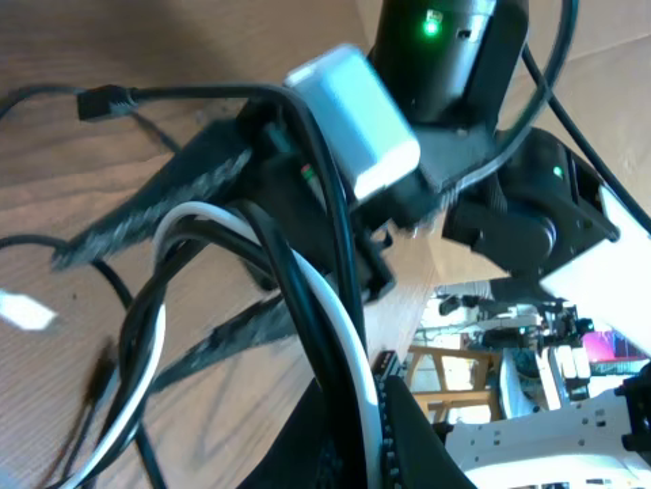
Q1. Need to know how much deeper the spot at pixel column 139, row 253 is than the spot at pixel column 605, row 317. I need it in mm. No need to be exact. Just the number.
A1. 115

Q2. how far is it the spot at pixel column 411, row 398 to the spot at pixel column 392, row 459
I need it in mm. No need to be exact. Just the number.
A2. 14

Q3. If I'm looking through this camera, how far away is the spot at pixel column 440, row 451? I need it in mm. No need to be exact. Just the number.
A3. 63

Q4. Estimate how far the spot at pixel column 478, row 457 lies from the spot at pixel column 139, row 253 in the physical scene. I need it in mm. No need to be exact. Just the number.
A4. 367

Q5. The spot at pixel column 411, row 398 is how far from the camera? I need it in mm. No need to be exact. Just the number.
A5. 80

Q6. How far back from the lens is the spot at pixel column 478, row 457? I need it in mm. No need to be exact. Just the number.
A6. 421

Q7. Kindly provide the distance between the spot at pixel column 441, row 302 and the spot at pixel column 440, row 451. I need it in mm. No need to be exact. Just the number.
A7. 2855

